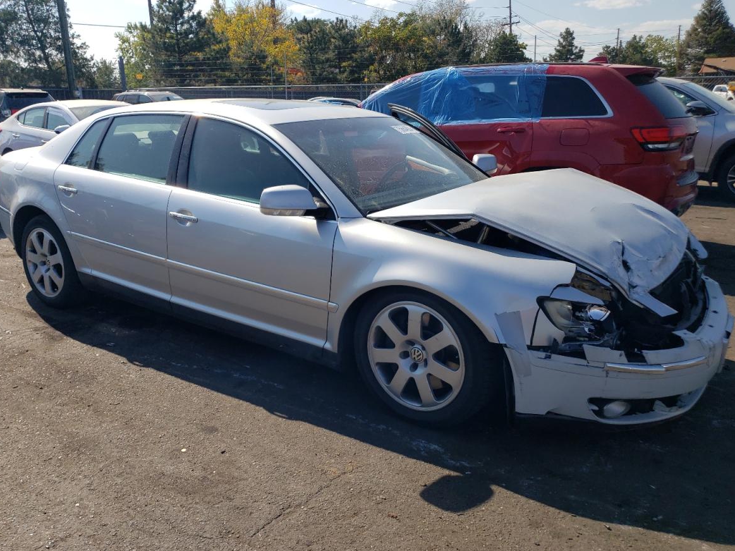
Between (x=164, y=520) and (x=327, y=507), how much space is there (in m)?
0.66

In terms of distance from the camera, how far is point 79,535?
8.44 feet

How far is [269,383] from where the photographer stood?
392cm

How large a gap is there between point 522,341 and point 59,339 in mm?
3276

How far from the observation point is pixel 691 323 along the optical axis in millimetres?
3240

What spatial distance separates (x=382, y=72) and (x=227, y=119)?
46906 millimetres

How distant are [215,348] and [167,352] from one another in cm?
32

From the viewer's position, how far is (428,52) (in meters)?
49.9

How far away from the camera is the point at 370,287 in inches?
130

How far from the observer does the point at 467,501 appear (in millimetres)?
2785

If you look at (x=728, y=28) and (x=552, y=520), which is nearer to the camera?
(x=552, y=520)

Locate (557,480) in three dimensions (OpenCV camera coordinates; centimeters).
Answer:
(85, 91, 295)

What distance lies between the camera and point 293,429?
11.1 ft

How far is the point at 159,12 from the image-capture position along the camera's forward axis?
50.3 meters

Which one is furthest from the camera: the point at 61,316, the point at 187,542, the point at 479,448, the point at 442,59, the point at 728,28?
the point at 728,28

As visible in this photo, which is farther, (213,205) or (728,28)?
(728,28)

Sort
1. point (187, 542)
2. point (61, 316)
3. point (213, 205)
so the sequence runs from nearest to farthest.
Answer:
point (187, 542), point (213, 205), point (61, 316)

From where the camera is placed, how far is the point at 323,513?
2717mm

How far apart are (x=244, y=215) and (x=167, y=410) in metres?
1.16

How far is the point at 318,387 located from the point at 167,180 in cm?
163

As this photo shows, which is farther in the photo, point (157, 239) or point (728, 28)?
point (728, 28)

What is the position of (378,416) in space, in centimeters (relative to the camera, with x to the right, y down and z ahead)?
(6, 75, 353)

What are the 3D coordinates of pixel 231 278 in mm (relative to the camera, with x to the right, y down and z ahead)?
(-798, 17, 3853)
